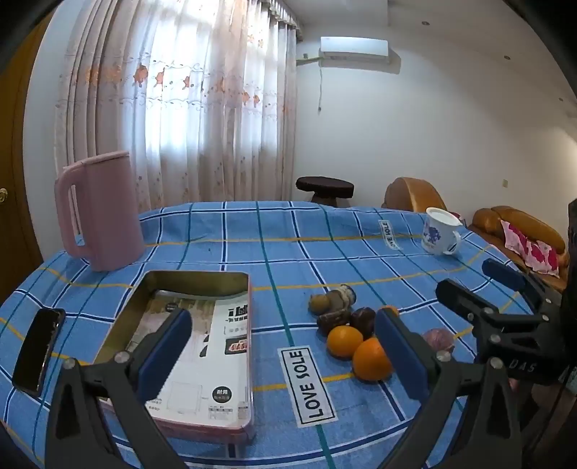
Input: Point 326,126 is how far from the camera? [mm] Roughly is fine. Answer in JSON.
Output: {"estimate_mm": 2281}
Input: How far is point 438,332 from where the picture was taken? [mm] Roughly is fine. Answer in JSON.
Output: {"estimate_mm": 183}
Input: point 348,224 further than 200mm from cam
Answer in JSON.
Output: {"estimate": true}
